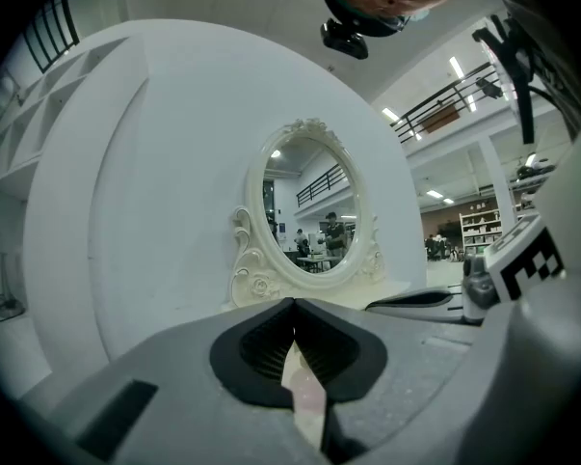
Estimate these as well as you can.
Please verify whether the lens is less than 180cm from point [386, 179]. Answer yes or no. Yes.
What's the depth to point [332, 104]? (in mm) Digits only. 699
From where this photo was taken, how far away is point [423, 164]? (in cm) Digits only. 248.8
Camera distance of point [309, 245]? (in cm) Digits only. 52.6
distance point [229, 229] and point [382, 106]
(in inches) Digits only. 212.0
